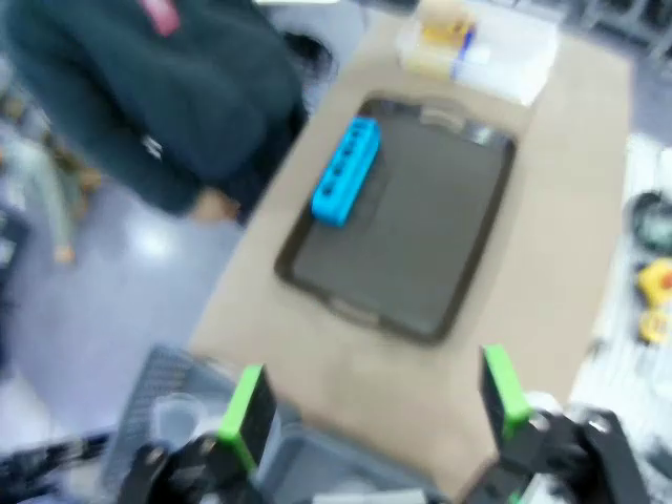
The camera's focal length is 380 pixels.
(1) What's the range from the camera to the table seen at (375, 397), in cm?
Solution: 53.3 centimetres
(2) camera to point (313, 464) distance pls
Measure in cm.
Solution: 51.3 centimetres
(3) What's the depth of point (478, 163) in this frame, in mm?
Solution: 605 millimetres
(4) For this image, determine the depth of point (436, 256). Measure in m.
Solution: 0.571 metres
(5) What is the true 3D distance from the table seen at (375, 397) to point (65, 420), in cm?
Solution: 201.6 centimetres
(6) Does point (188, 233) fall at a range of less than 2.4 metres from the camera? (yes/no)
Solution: yes
